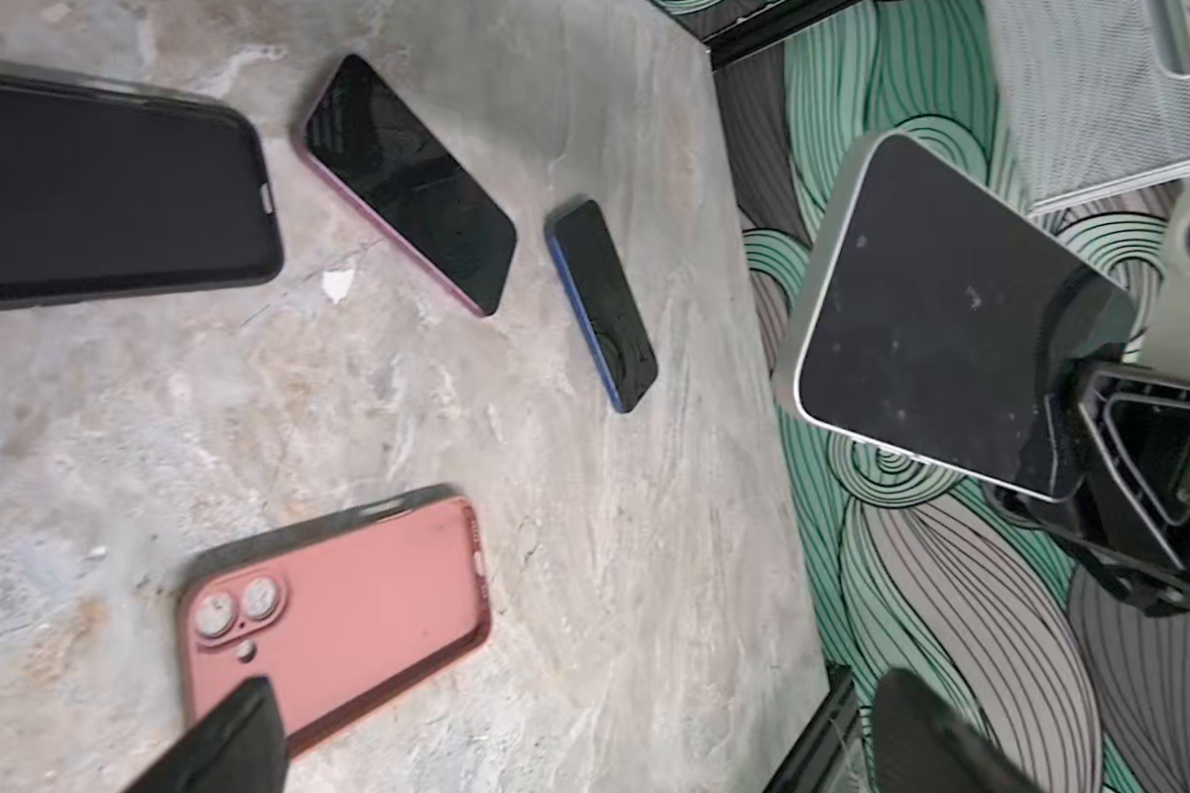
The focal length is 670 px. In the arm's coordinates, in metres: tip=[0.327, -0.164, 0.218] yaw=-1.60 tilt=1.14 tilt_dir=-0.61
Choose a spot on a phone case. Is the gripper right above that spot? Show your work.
Phone case: at (49, 192)
Where the gripper would land: (65, 660)
Gap right in the picture ≈ -0.042 m
Gap up in the picture ≈ 0.143 m
Picture right, in the arm's axes = (cos(yaw), sin(yaw)) = (cos(-1.60), sin(-1.60)) = (-0.029, -1.000)
Picture up, in the arm's axes = (-sin(yaw), cos(yaw)) = (1.000, -0.029)
Move = gap right · picture right + gap up · picture up = -0.042 · (-0.029, -1.000) + 0.143 · (1.000, -0.029) = (0.144, 0.038) m
Goal = tip + move = (0.327, -0.164) + (0.144, 0.038) = (0.471, -0.126) m
Distance to move = √(0.144² + 0.038²) = 0.149 m
Lined up (within 0.02 m)? 0.149 ≥ 0.02, so no
